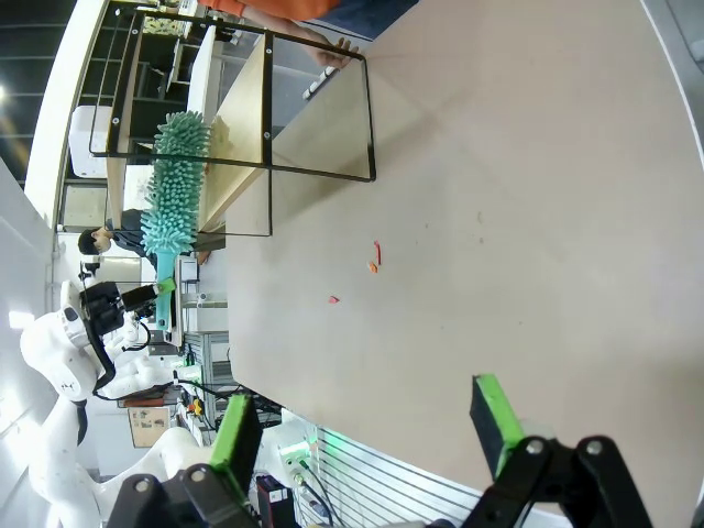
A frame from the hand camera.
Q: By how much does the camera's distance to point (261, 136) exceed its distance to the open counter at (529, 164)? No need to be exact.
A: approx. 116 mm
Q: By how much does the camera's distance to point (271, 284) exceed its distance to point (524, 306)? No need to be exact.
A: approx. 534 mm
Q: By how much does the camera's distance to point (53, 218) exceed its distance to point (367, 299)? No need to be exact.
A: approx. 3985 mm
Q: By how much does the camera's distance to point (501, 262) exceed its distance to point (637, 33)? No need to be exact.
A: approx. 141 mm
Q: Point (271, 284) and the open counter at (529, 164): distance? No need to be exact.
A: approx. 653 mm
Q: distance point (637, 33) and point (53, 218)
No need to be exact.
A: approx. 6300 mm
